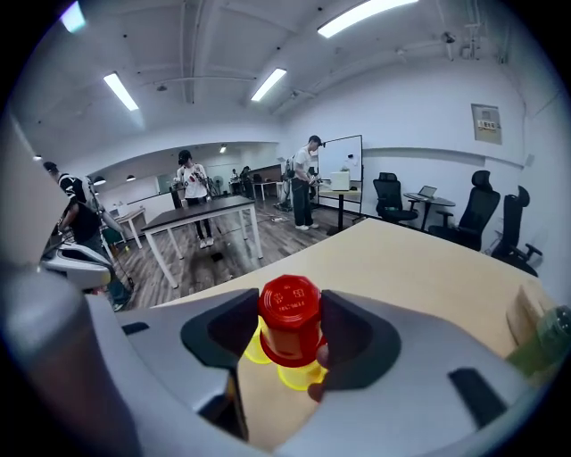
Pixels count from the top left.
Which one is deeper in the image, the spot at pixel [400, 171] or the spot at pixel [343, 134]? spot at pixel [343, 134]
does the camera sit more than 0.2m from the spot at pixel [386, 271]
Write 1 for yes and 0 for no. 1
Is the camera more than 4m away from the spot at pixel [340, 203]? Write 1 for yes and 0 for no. 0
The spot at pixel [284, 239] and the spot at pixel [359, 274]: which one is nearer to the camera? spot at pixel [359, 274]
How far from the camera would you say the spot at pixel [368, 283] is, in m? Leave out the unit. 0.30
